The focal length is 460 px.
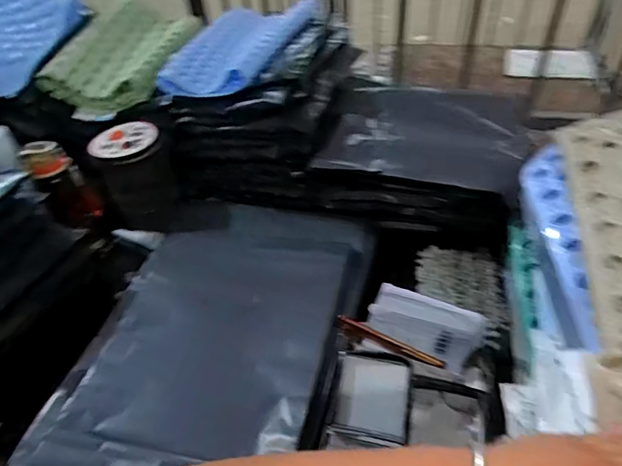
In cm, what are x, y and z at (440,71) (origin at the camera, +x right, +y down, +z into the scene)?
(64.7, -80.3, 237.2)

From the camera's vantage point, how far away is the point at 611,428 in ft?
1.16

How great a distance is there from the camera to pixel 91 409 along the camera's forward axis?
64.1 cm

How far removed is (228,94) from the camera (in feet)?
2.98

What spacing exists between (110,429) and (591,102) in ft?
7.89

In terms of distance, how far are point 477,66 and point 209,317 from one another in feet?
7.91

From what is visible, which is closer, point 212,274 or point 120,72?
point 212,274

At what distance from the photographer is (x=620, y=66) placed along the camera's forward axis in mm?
2130

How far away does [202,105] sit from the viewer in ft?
3.10

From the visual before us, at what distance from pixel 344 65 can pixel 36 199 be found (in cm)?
71.1

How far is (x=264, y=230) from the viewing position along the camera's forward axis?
0.99 meters

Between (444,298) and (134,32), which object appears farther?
(134,32)

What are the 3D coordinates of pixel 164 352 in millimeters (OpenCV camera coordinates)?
(-238, 194, 723)

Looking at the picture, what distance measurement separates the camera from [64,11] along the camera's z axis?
45.25 inches

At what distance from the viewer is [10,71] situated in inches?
40.73

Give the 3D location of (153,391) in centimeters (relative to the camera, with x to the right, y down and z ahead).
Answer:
(-24.6, 24.7, 68.9)

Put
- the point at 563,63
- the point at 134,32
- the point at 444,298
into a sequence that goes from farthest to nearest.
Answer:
the point at 563,63 > the point at 134,32 > the point at 444,298

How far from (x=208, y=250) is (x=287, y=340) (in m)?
0.26

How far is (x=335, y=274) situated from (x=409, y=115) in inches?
14.52

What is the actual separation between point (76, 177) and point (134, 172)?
0.377 ft

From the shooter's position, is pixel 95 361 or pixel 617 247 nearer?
pixel 617 247

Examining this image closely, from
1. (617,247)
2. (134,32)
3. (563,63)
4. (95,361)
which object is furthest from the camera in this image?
(563,63)

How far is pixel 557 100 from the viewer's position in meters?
2.28
